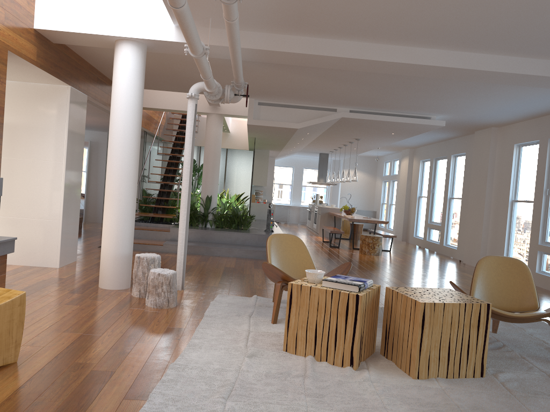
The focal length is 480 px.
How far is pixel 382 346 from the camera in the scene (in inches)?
141

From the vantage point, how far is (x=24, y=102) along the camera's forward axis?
231 inches

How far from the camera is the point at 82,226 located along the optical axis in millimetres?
11092

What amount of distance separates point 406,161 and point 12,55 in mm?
11343

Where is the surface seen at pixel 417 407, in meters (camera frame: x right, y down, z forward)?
(0.81, 1.15, 2.72)

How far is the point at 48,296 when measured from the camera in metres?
4.55

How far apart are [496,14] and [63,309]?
447 cm

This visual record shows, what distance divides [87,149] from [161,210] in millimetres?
3728

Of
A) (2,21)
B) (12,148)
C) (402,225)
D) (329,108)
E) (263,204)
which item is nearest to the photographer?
(2,21)

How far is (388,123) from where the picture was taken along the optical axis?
8462mm

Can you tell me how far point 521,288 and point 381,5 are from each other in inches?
108

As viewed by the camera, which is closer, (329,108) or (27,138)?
(27,138)

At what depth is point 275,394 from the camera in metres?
2.75

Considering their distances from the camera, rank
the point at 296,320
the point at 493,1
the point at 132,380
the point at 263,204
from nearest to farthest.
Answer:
the point at 132,380, the point at 296,320, the point at 493,1, the point at 263,204

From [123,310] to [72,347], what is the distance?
1.03 m

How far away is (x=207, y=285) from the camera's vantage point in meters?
5.60

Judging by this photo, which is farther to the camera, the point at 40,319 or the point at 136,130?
the point at 136,130

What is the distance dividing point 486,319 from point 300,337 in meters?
1.28

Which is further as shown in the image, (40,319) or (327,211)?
(327,211)

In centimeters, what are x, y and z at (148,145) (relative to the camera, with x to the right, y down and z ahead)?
(-291, -140, 1095)

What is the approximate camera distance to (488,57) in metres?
5.06

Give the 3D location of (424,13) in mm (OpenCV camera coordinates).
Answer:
(1286, -1660, 4095)

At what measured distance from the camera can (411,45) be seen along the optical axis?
4980 millimetres
